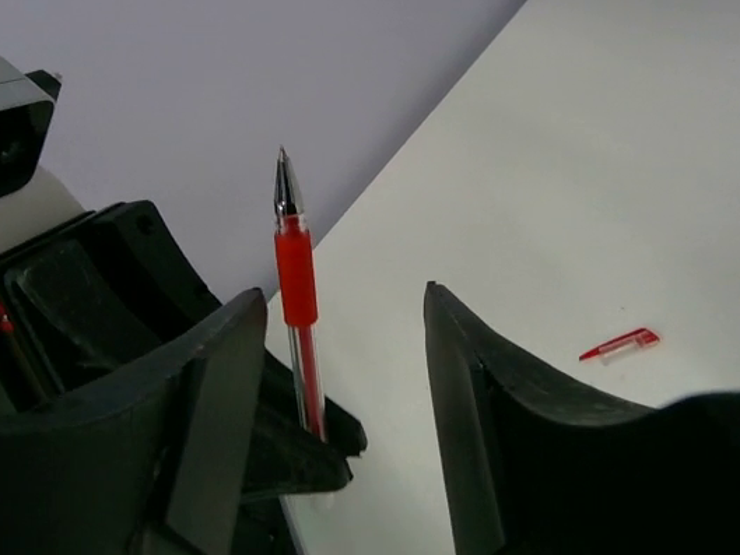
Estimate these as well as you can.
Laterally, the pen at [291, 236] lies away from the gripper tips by 1.5 cm to the left.
